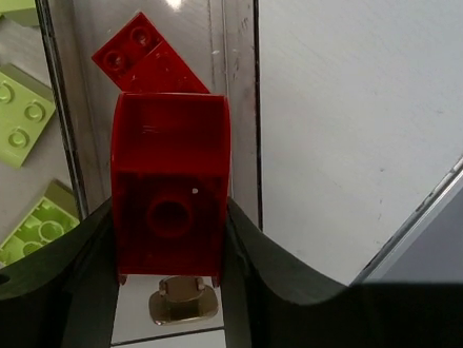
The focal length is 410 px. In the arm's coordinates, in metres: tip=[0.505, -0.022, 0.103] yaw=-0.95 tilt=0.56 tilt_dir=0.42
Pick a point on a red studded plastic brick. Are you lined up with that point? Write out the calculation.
Red studded plastic brick: pixel (172, 149)
Going straight down, the gripper lands at: (172, 204)
Error right in the picture ≈ -0.001 m
Error up in the picture ≈ 0.024 m
Picture right, in the arm's axes = (cos(yaw), sin(yaw)) = (cos(-0.95), sin(-0.95)) = (0.582, -0.813)
Picture up, in the arm's axes = (-sin(yaw), cos(yaw)) = (0.813, 0.582)
Move = error right * picture right + error up * picture up = -0.001 * (0.582, -0.813) + 0.024 * (0.813, 0.582) = (0.019, 0.015) m
Goal = tip + move = (0.505, -0.022) + (0.019, 0.015) = (0.524, -0.007) m
Length of the move = sqrt(0.019^2 + 0.015^2) = 0.024 m
Lined up (within 0.02 m)? 0.024 >= 0.02, so no
